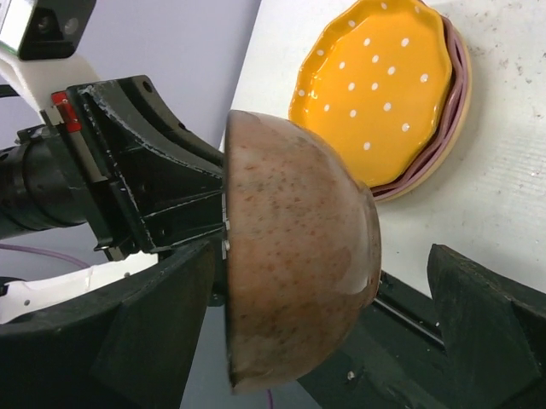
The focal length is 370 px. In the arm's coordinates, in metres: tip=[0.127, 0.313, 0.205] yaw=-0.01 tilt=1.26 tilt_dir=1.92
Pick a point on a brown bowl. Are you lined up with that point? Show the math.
Brown bowl: at (304, 236)
Going straight down, the gripper lands at: (320, 249)
Gap right in the picture ≈ 0.013 m (as if seen from straight overhead; perspective puts the point's pixel left of the landing spot)
Gap up in the picture ≈ 0.002 m
Picture right, in the arm's axes = (cos(yaw), sin(yaw)) = (cos(-0.01), sin(-0.01)) = (1.000, -0.010)
Picture up, in the arm's axes = (-sin(yaw), cos(yaw)) = (0.010, 1.000)
Move = gap right × picture right + gap up × picture up = 0.013 × (1.000, -0.010) + 0.002 × (0.010, 1.000) = (0.013, 0.002) m
Target = tip + move = (0.127, 0.313) + (0.013, 0.002) = (0.140, 0.315) m
Distance to move = √(0.013² + 0.002²) = 0.013 m
Lined up (within 0.02 m)? 0.013 < 0.02, so yes
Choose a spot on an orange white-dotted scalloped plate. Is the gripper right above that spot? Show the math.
Orange white-dotted scalloped plate: at (374, 72)
Going straight down, the gripper lands at: (320, 249)
Gap right in the picture ≈ -0.092 m (as if seen from straight overhead; perspective puts the point's pixel right of the landing spot)
Gap up in the picture ≈ 0.188 m
Picture right, in the arm's axes = (cos(yaw), sin(yaw)) = (cos(-0.01), sin(-0.01)) = (1.000, -0.010)
Picture up, in the arm's axes = (-sin(yaw), cos(yaw)) = (0.010, 1.000)
Move = gap right × picture right + gap up × picture up = -0.092 × (1.000, -0.010) + 0.188 × (0.010, 1.000) = (-0.090, 0.189) m
Target = tip + move = (0.127, 0.313) + (-0.090, 0.189) = (0.037, 0.502) m
Distance to move = √((-0.090)² + 0.189²) = 0.209 m
Lined up (within 0.02 m)? 0.209 ≥ 0.02, so no
